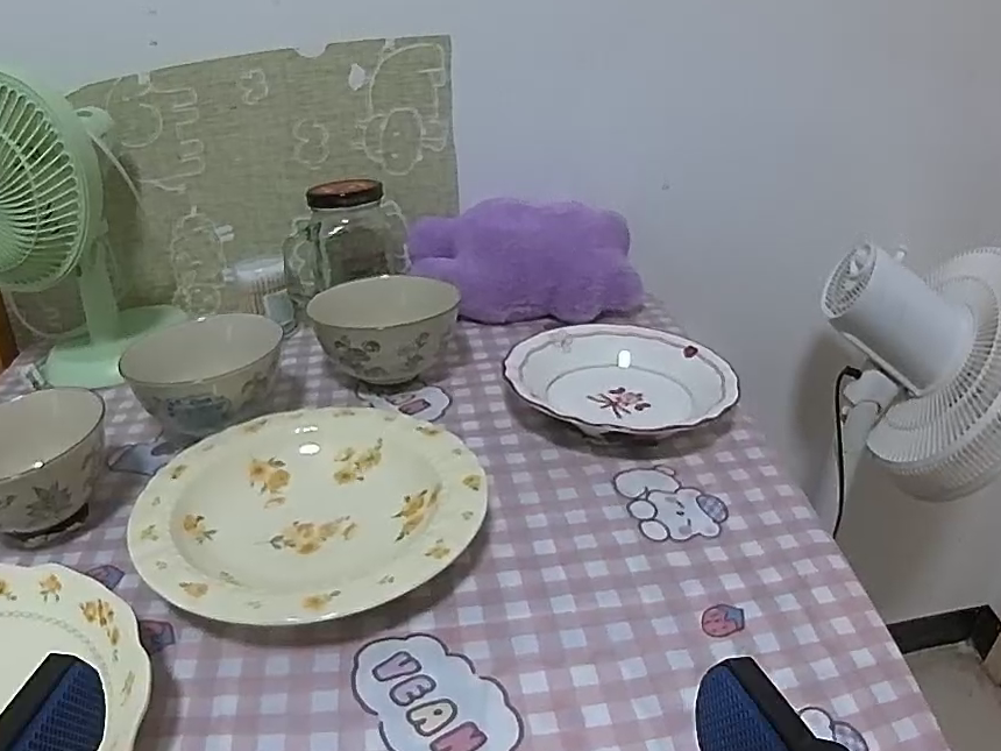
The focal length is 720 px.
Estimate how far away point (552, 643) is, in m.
0.34
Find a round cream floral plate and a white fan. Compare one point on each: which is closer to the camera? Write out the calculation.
Round cream floral plate: pixel (322, 514), depth ≈ 43.3 cm
White fan: pixel (963, 346), depth ≈ 54.4 cm
Compare the depths: 43.3 < 54.4
Answer: round cream floral plate
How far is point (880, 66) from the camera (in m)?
0.59
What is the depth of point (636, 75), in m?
0.63
